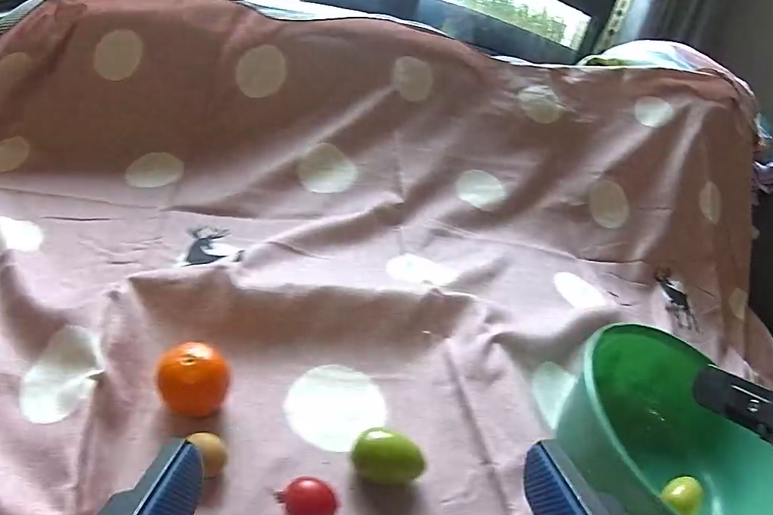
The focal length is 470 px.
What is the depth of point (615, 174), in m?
0.596
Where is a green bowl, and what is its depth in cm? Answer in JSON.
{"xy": [633, 427], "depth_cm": 35.3}
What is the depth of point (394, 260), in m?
0.459
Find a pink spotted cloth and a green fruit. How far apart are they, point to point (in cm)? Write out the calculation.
Pink spotted cloth: at (398, 222), depth ~ 50.4 cm
Green fruit: at (386, 457), depth ~ 26.0 cm
Offset in the image plane ~ 18.6 cm
Depth offset = 50.4 - 26.0 = 24.4 cm
Straight-line distance = sqrt(offset in the image plane**2 + depth offset**2) = sqrt(18.6**2 + 24.4**2) = 30.7 cm
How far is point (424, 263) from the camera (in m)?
0.466
